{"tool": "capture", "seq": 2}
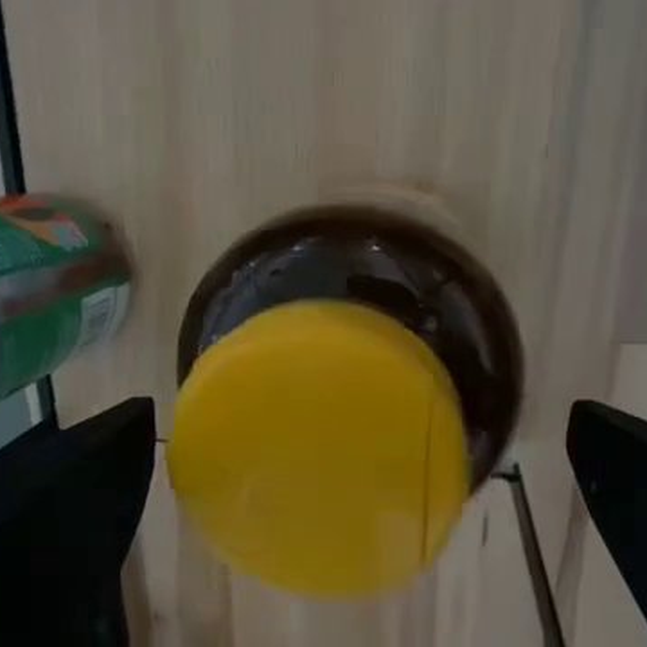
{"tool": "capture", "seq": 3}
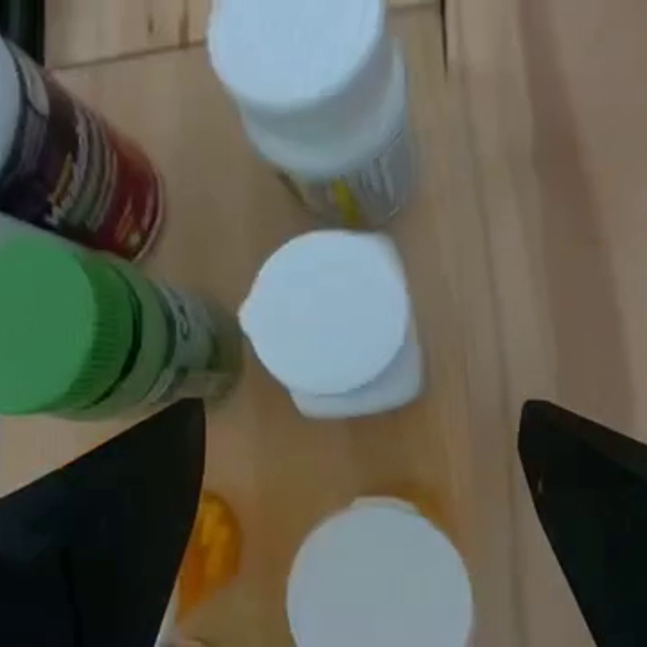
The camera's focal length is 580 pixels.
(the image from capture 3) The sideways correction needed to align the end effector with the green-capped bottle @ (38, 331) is 0.073 m left.
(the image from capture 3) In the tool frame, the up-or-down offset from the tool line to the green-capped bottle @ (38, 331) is 0.011 m up.
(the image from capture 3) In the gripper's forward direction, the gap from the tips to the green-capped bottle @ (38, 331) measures 0.024 m.
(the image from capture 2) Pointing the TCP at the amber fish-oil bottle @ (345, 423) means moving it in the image up.
